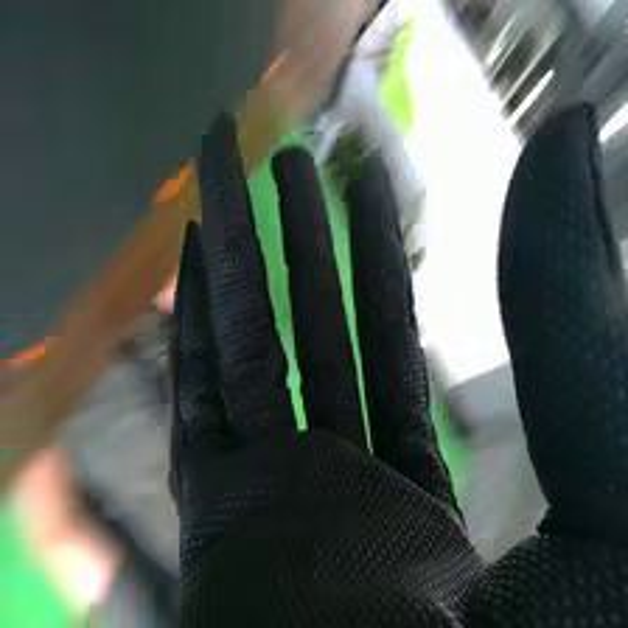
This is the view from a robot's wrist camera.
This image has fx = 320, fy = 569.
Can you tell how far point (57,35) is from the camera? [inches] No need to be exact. about 6 inches
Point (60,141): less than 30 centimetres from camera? yes
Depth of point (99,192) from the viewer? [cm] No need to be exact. about 24 centimetres
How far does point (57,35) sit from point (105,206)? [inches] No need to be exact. about 4 inches
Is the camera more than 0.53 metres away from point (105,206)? no
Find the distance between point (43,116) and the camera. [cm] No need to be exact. about 18 centimetres
